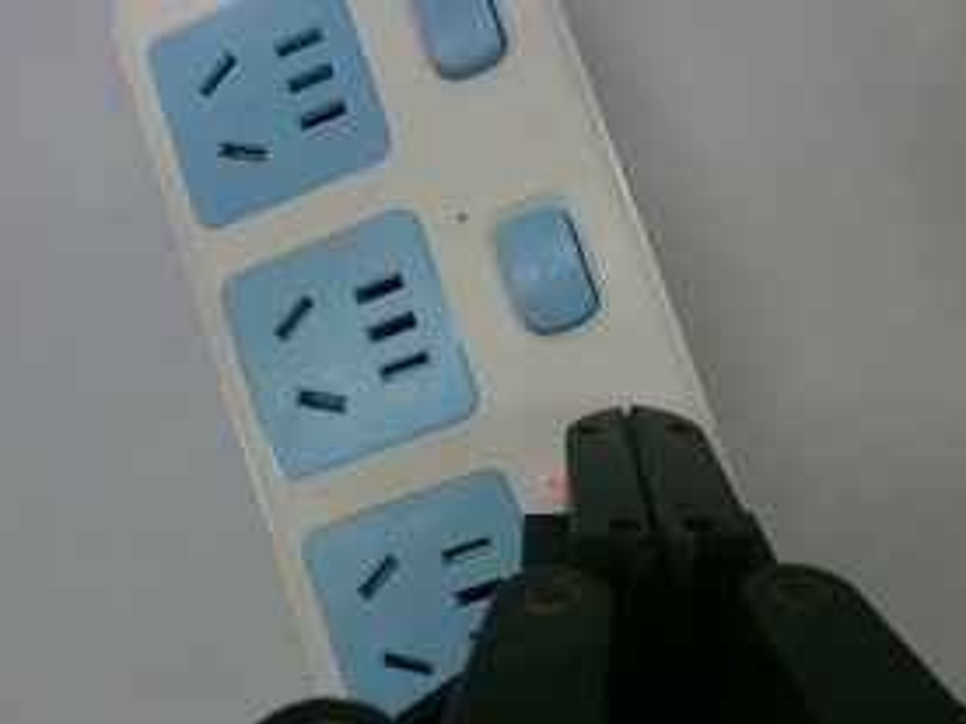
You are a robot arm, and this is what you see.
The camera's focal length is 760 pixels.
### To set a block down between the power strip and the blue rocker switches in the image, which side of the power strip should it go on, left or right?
right

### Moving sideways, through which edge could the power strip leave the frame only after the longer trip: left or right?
right

